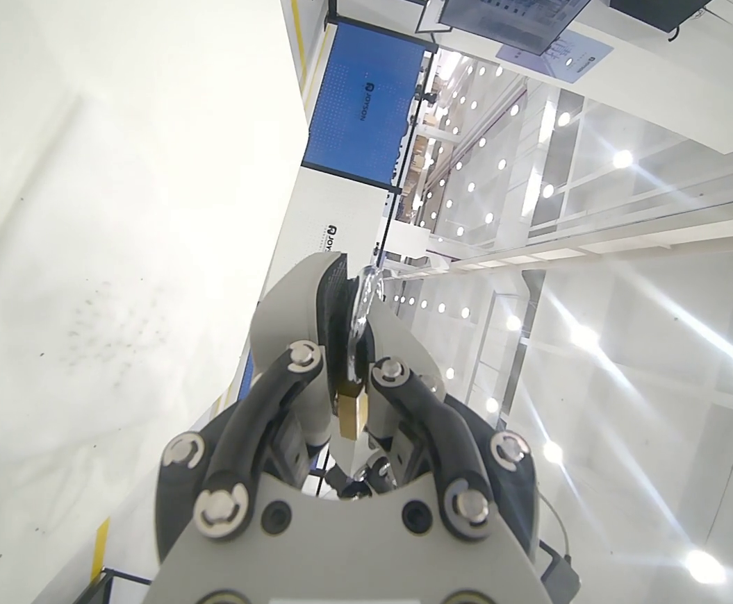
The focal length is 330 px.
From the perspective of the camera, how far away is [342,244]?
323.5 centimetres

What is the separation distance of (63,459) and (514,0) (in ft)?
9.629

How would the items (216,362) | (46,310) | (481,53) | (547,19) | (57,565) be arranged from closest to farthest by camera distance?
1. (46,310)
2. (57,565)
3. (216,362)
4. (547,19)
5. (481,53)

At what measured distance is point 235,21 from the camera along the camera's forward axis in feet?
0.869

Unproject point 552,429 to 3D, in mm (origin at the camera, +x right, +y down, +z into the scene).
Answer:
(3761, 2576, 6795)

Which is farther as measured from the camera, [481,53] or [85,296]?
[481,53]

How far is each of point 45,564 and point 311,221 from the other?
10.302ft

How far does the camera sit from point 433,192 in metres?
9.065

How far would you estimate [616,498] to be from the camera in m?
5.207

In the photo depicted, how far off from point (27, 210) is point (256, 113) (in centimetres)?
30.2

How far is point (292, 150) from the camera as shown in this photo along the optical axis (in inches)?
23.69

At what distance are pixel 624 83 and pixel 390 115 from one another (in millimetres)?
2205

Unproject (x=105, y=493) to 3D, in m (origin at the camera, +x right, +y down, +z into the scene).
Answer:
(-0.261, 0.193, 0.315)

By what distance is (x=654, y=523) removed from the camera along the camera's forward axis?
4536 mm

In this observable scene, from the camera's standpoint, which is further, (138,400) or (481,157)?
(481,157)

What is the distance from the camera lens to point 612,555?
16.194ft

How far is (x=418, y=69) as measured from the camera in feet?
10.214

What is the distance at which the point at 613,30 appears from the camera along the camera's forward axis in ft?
7.824

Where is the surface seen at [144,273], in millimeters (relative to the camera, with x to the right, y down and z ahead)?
(-180, -23, 258)

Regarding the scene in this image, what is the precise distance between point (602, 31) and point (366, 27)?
205.2 centimetres

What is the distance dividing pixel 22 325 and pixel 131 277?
3.46 inches

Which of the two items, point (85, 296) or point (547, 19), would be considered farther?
point (547, 19)

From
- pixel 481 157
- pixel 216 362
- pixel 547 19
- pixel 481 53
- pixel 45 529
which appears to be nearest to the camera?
pixel 45 529
